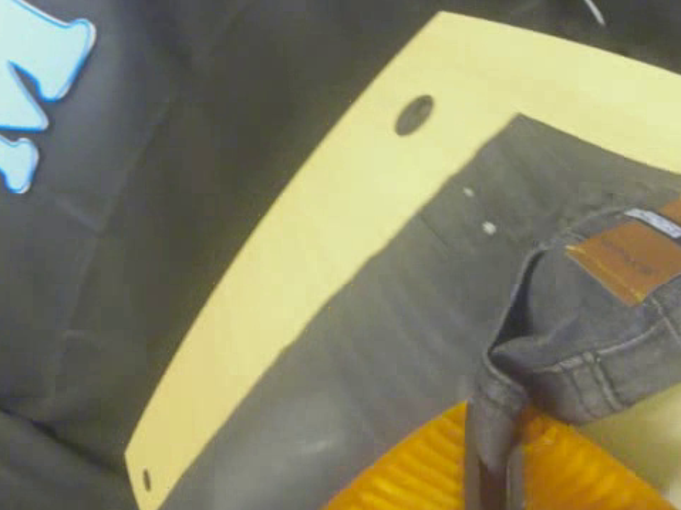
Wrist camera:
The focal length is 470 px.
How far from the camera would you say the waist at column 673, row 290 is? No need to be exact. About 11 cm.
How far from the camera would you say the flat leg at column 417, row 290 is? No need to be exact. About 33 cm.
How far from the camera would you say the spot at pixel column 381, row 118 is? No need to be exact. About 51 cm.
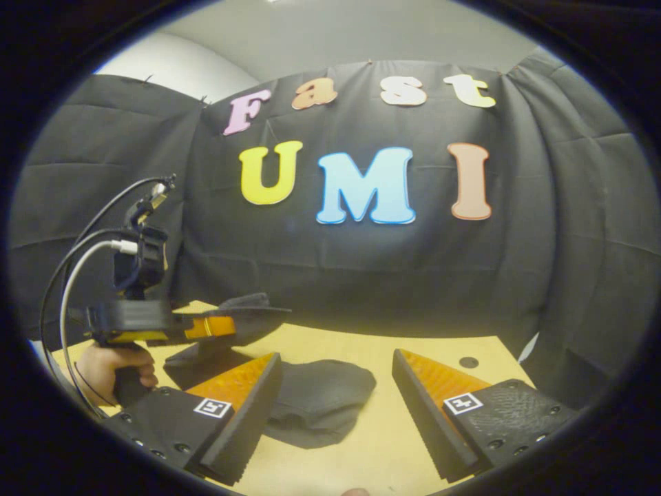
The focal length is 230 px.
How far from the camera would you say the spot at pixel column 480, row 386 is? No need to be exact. About 7 cm.
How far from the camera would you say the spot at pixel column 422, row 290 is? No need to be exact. About 69 cm.
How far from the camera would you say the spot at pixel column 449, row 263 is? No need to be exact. About 65 cm.
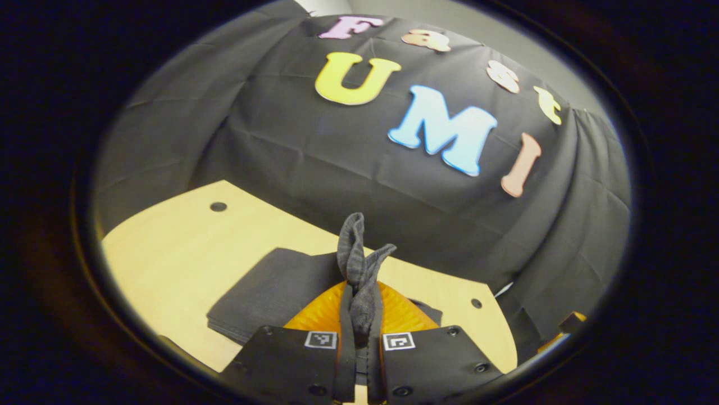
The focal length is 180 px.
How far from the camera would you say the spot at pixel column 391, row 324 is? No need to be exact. About 7 cm.
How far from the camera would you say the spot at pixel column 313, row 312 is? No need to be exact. About 9 cm.
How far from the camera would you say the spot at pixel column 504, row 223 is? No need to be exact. About 56 cm.
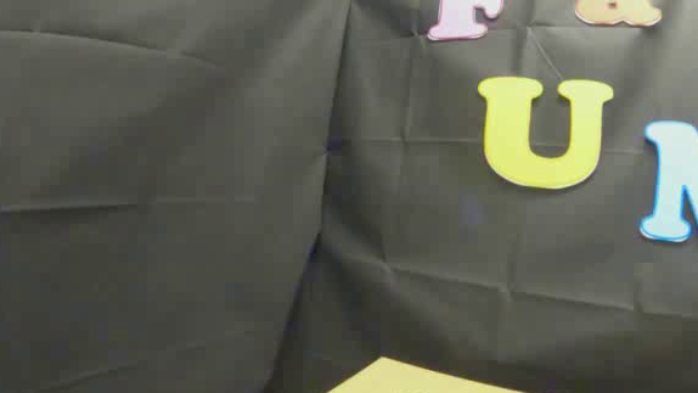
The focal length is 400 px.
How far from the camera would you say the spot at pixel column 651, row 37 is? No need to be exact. About 55 cm.
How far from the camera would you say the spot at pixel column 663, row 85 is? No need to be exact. About 54 cm.
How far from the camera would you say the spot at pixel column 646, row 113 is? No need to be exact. About 56 cm.
